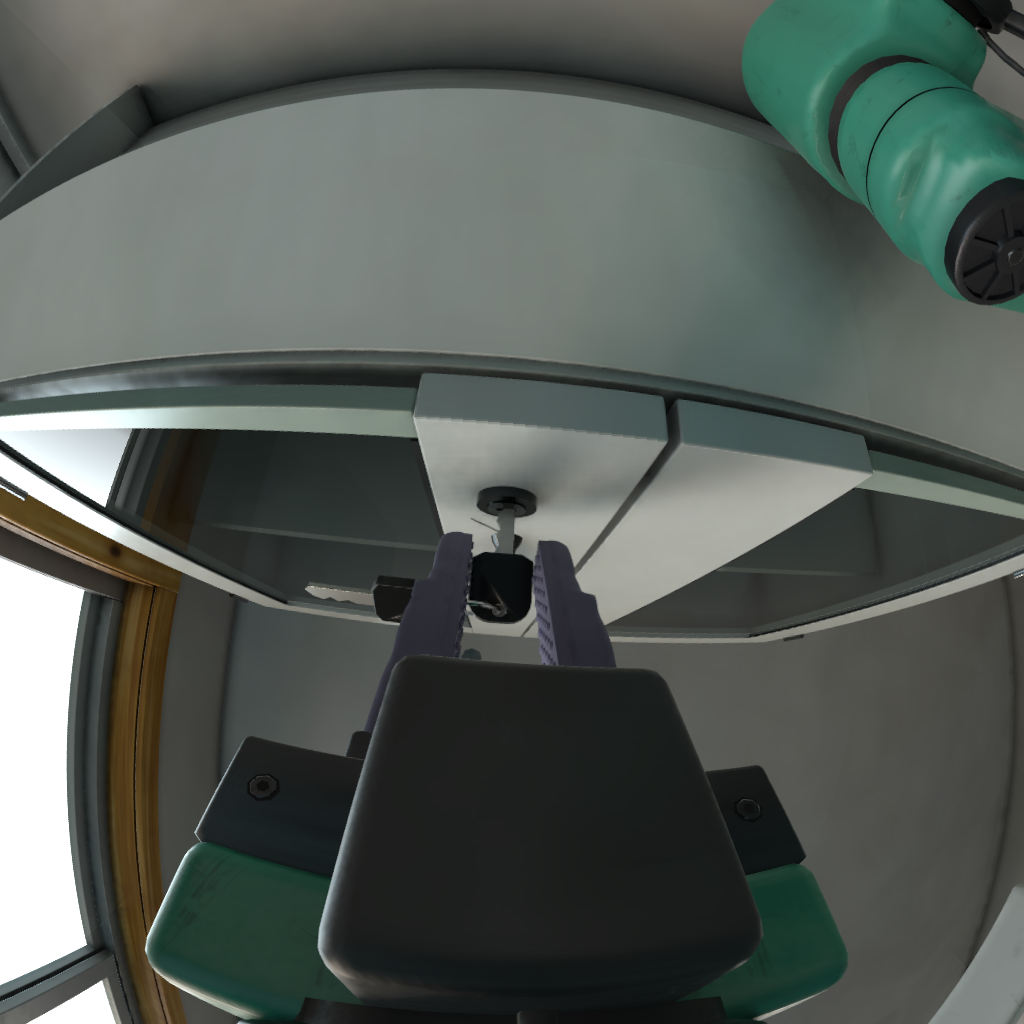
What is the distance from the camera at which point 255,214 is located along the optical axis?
123mm

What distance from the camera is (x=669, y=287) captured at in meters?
0.13

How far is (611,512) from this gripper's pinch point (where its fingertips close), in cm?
5.1

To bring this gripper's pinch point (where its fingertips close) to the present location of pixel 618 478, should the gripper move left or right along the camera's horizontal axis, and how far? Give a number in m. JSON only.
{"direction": "right", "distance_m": 0.040}

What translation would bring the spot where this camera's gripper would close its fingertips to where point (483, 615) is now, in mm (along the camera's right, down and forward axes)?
(-7, 20, -6)

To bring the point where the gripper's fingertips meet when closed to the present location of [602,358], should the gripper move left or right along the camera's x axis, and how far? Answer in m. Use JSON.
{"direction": "right", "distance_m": 0.031}

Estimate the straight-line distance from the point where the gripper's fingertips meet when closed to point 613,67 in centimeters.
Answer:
39.0

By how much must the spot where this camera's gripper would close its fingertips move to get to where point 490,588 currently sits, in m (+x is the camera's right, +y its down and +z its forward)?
(-0.005, 0.011, -0.002)

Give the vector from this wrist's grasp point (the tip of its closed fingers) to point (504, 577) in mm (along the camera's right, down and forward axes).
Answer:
(0, 7, 0)

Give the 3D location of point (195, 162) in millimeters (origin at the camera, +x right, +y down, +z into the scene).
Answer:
(-126, -140, 116)

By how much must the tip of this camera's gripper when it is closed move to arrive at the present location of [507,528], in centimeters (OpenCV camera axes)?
(0.1, -1.0, 0.8)

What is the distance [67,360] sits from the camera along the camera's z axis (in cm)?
13.0

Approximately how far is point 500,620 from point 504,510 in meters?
0.04

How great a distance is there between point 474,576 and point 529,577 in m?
0.02

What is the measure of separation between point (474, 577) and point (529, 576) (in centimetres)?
2.0

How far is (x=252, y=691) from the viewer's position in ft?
2.95

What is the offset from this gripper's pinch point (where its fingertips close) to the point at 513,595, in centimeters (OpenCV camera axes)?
(0.4, 1.4, -0.3)

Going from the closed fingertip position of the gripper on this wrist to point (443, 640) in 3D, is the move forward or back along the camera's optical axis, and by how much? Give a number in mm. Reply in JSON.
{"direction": "back", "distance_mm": 65}

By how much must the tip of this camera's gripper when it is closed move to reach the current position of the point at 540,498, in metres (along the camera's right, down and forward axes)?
(0.014, -0.022, 0.011)

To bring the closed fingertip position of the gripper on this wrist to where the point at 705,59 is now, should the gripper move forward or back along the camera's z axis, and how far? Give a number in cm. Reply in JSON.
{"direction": "forward", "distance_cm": 4.9}
